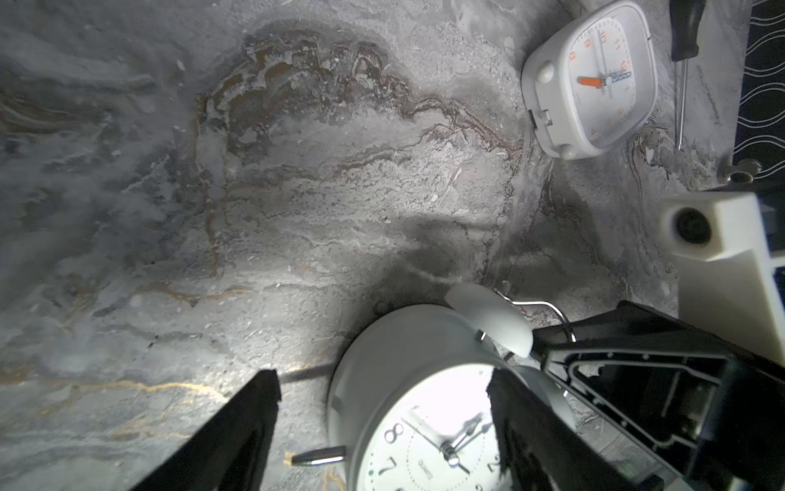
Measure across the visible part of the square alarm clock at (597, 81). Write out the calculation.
Physical span ≈ 10.2 cm
Opposite edges: (525, 106), (654, 62)
Span in the image = √((654 − 525)² + (106 − 62)²) = 136 px
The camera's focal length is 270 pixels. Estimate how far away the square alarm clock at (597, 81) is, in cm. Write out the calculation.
Distance from the camera = focal length × physical span / span in the image = 270 × 10.2 / 136 = 20.2 cm
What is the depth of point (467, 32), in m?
0.194
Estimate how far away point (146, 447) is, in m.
0.127
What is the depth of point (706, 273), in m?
0.163
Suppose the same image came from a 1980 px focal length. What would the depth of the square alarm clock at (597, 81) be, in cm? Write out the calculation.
Distance from the camera = focal length × physical span / span in the image = 1980 × 10.2 / 136 = 148.5 cm
